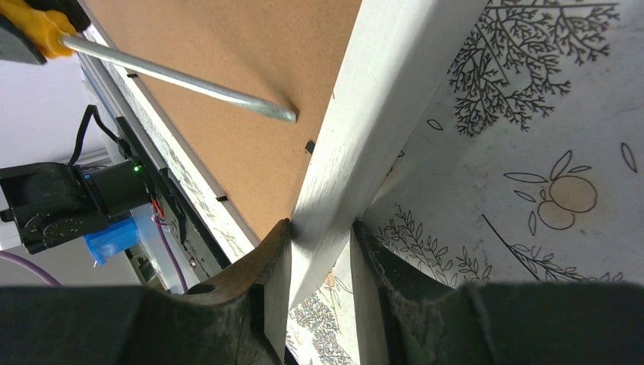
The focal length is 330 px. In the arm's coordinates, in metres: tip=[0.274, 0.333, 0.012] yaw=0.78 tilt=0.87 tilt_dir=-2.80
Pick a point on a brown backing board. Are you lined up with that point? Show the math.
Brown backing board: at (264, 47)
Spot straight below the gripper: (342, 215)
Gap right in the picture ≈ -0.052 m
Gap up in the picture ≈ 0.070 m
Picture right, in the arm's axes = (cos(yaw), sin(yaw)) = (cos(0.78), sin(0.78)) = (0.711, 0.703)
Picture up, in the arm's axes = (-sin(yaw), cos(yaw)) = (-0.703, 0.711)
Move = gap right * picture right + gap up * picture up = -0.052 * (0.711, 0.703) + 0.070 * (-0.703, 0.711) = (-0.086, 0.013) m
Target = tip + move = (0.274, 0.333) + (-0.086, 0.013) = (0.188, 0.346) m
Length of the move = sqrt((-0.086)^2 + 0.013^2) = 0.087 m
Lined up (within 0.02 m)? 0.087 >= 0.02, so no
